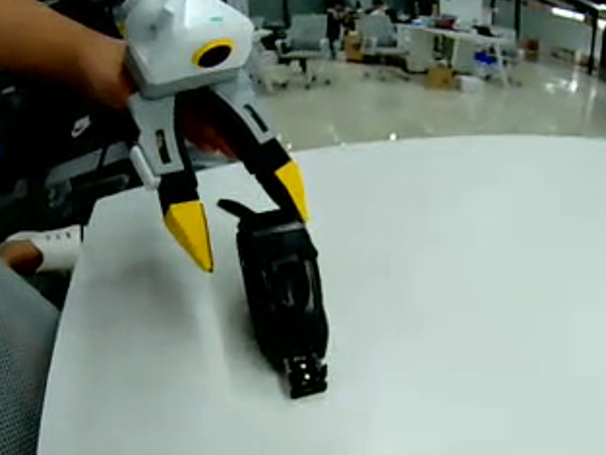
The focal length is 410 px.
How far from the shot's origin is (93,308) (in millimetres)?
338

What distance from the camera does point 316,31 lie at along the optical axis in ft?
14.844

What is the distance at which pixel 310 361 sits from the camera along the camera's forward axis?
253 millimetres

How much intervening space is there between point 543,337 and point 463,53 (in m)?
4.551

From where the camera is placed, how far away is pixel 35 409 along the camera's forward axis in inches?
10.06

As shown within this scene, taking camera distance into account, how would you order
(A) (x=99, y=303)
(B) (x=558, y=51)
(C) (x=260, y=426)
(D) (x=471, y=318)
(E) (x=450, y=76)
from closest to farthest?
(C) (x=260, y=426), (D) (x=471, y=318), (A) (x=99, y=303), (E) (x=450, y=76), (B) (x=558, y=51)

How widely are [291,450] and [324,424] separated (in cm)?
2.5

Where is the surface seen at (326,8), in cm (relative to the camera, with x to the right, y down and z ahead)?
(34.3, -322.0, 537.5)

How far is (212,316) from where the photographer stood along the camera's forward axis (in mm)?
317

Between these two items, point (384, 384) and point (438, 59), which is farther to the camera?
point (438, 59)

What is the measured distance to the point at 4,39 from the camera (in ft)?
0.820

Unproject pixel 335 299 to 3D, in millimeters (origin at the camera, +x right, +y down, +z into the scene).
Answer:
(27, 57, 326)

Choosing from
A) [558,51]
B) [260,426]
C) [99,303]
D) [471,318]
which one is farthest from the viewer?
[558,51]

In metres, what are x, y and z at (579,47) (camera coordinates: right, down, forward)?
(3.856, -2.790, 4.477)

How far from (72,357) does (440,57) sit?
4.756 m

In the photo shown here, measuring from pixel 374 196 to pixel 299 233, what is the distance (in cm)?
23.2

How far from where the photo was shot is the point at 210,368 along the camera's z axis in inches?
10.52

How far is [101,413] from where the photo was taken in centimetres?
23.4

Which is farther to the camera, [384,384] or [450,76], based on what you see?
[450,76]

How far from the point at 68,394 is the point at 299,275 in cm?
19.3

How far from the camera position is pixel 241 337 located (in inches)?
11.58

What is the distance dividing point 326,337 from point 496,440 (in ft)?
0.418
